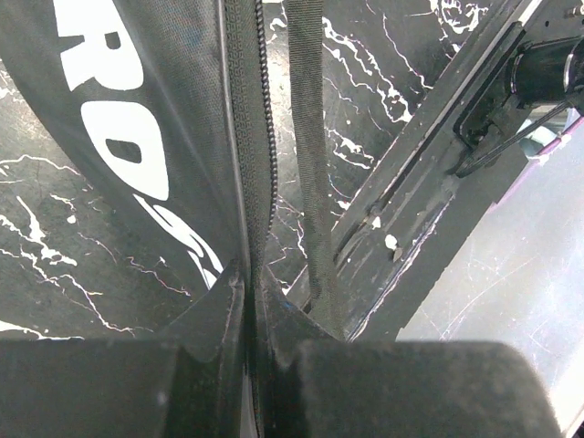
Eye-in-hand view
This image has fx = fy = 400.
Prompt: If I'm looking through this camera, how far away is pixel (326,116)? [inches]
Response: Looks like 14 inches.

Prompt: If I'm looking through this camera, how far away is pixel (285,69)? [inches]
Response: Looks like 13 inches.

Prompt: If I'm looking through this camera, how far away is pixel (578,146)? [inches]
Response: Looks like 20 inches.

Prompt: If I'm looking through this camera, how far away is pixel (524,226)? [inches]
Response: Looks like 20 inches.

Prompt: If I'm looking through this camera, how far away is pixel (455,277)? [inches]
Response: Looks like 19 inches.

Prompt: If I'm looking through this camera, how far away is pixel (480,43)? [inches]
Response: Looks like 16 inches.

